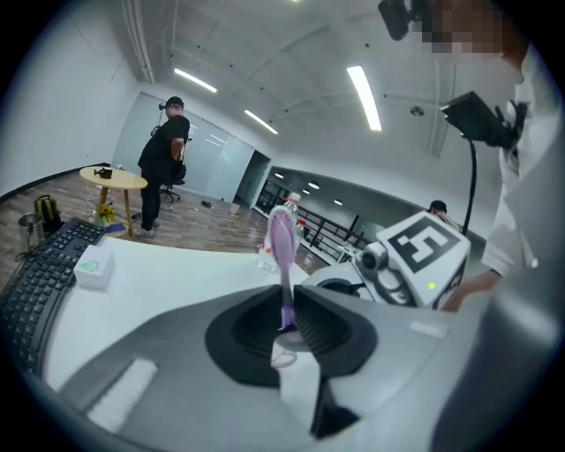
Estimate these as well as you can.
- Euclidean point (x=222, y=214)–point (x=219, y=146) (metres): 2.52
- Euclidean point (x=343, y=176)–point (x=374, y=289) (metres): 3.71
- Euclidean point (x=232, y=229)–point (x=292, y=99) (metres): 3.90
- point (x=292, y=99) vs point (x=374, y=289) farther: point (x=292, y=99)
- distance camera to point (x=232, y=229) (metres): 2.63
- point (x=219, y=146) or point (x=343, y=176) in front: point (x=343, y=176)
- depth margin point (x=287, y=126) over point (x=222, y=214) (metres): 1.20
